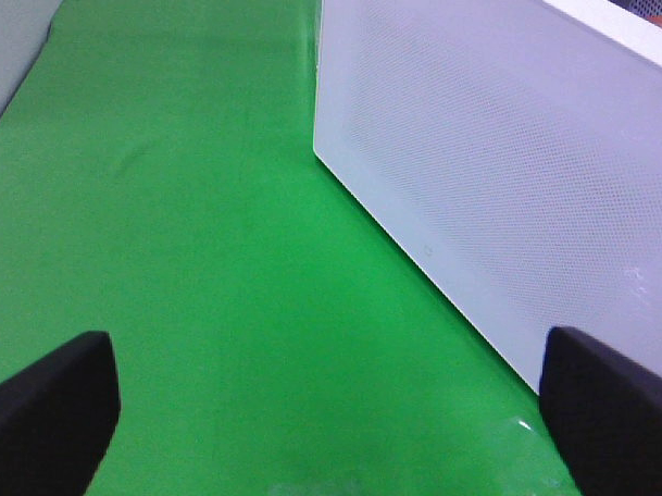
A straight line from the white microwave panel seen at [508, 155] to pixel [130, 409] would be thirty centimetres long.
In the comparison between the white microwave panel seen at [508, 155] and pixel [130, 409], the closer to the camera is the white microwave panel seen at [508, 155].
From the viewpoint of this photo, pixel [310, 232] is fifty centimetres away.
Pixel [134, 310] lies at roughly forty-four centimetres from the camera.
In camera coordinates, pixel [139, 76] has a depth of sixty-six centimetres.
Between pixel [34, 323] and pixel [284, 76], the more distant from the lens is pixel [284, 76].
